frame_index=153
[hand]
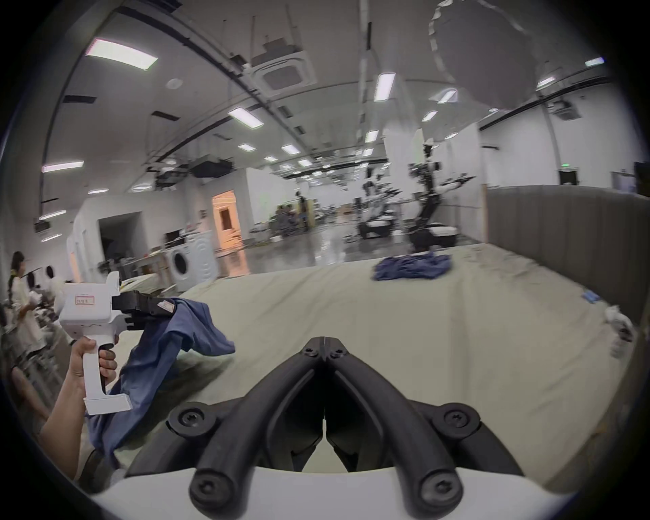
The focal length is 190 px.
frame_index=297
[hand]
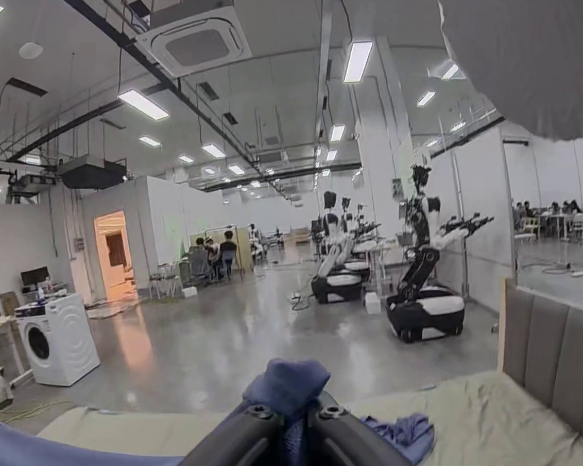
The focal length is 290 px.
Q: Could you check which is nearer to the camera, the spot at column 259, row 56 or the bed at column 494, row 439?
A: The bed at column 494, row 439
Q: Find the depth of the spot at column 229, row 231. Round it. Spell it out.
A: Seven hundred forty-six centimetres
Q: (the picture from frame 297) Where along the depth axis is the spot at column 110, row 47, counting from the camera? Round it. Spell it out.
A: Four hundred twenty-nine centimetres
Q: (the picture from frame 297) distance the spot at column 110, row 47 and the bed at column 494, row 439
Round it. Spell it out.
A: Six hundred ninety-four centimetres
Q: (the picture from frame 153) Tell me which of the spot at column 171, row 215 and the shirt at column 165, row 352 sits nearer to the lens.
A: The shirt at column 165, row 352
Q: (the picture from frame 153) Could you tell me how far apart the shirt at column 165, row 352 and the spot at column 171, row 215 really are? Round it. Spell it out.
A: Eight hundred forty-six centimetres
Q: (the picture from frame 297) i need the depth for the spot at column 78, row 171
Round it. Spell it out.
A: Five hundred sixty centimetres
